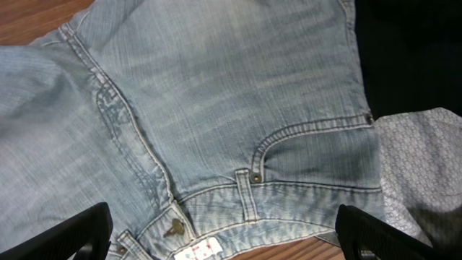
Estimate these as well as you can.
Input: How much approach distance remains between the fingertips and the jeans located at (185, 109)? Use a full sentence.
Output: Only counting the approach direction, the jeans are forward of the fingertip plane by 168 mm.
Input: Lateral offset direction of the jeans relative to the TCP: left or right? Use a full sentence.
Output: The lateral correction needed for the jeans is to the left.
